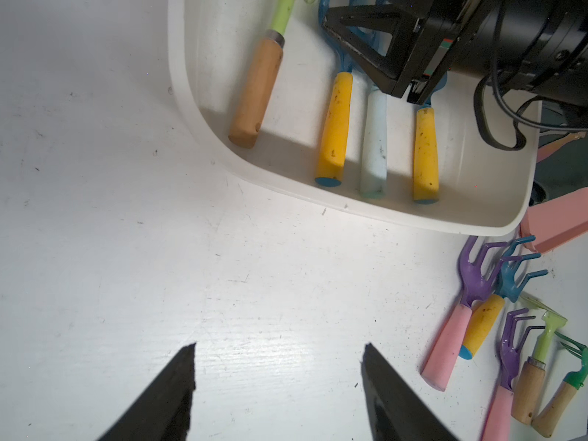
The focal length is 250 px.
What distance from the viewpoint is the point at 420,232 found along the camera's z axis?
317 millimetres

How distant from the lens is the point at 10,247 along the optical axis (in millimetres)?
149

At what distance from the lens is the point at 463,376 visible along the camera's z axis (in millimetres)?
359

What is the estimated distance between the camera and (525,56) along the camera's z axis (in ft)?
0.511

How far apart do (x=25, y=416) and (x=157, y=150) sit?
0.189 meters

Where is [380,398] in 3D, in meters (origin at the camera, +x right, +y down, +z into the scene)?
(0.027, 0.052, 0.080)

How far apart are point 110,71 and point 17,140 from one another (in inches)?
2.91

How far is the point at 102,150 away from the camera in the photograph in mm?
168

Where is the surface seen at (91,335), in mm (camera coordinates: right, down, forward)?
(-145, 77, 169)

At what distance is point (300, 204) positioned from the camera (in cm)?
24.0

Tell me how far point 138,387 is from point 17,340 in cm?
8.3

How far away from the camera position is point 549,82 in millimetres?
165

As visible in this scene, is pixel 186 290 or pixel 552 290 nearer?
pixel 186 290

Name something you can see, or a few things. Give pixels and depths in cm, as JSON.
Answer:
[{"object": "white counter", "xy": [83, 228], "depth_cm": 16.5}]

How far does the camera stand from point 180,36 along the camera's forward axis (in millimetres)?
118

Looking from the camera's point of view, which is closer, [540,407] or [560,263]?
[540,407]

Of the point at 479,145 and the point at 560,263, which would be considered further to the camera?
the point at 560,263

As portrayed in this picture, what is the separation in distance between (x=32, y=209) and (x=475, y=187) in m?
0.417
